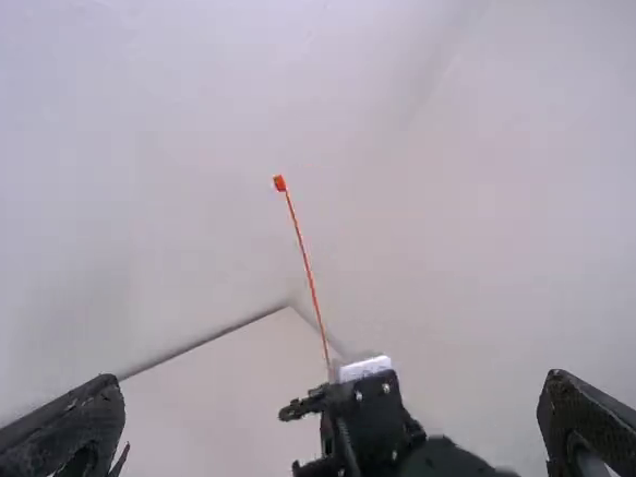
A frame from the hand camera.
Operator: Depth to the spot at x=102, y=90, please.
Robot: 36.9 centimetres
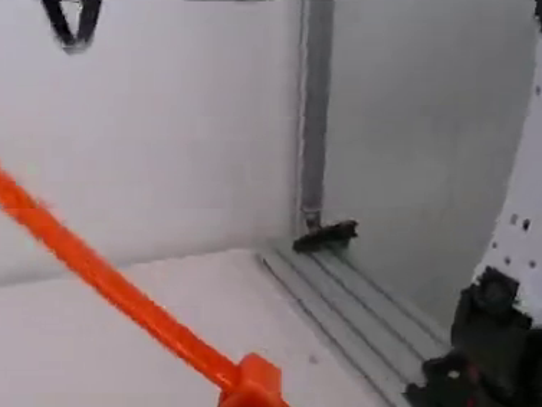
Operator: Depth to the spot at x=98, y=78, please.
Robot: 79.7 centimetres
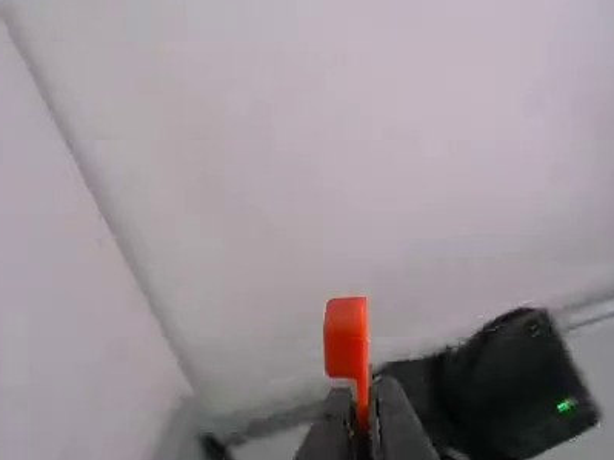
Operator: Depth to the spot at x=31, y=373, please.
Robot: 75.6 centimetres
